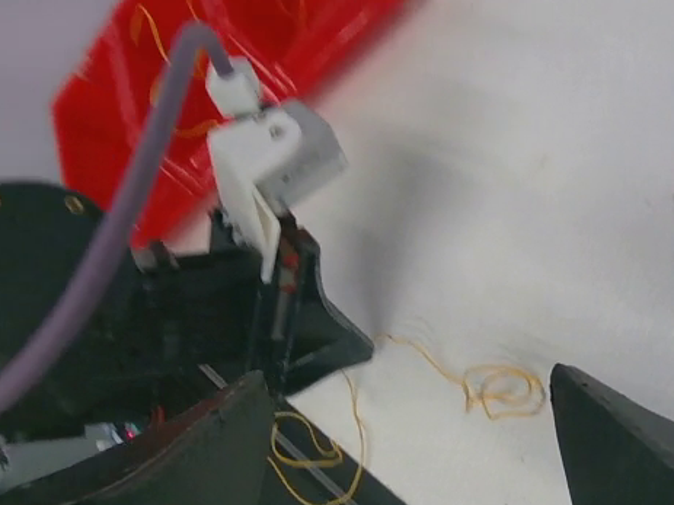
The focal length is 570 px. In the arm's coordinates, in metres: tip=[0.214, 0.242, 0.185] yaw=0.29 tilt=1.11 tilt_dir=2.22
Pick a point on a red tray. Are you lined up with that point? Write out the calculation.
Red tray: at (290, 13)
Going straight down, the gripper lands at: (614, 378)
Error right in the picture ~ -0.234 m
Error up in the picture ~ 0.289 m
Picture right, in the arm's axes = (cos(yaw), sin(yaw)) = (cos(0.29), sin(0.29)) = (0.958, 0.286)
Picture up, in the arm's axes = (-sin(yaw), cos(yaw)) = (-0.286, 0.958)
Move = error right * picture right + error up * picture up = -0.234 * (0.958, 0.286) + 0.289 * (-0.286, 0.958) = (-0.307, 0.210) m
Target = tip + move = (0.214, 0.242) + (-0.307, 0.210) = (-0.093, 0.452) m
Distance to move = sqrt((-0.307)**2 + 0.210**2) = 0.372 m
Lined up (within 0.02 m)? 0.372 >= 0.02, so no
